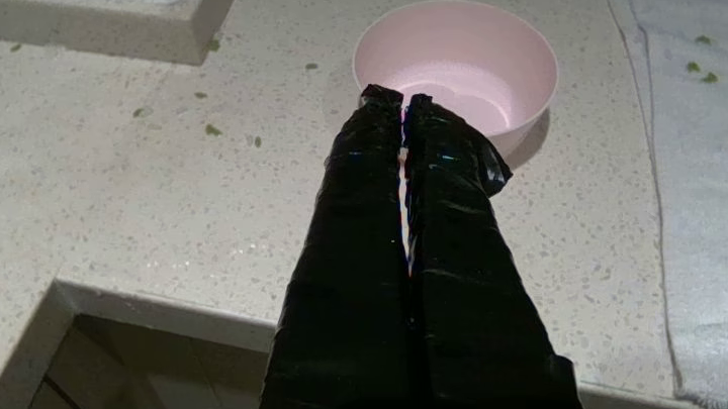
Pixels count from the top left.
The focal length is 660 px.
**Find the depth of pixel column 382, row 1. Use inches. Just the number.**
18.7

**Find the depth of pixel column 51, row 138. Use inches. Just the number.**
15.7

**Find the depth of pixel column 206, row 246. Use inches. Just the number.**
14.1

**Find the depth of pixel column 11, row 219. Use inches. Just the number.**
14.4

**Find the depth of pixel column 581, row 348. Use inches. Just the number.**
12.8

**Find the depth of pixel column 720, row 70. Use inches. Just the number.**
16.7

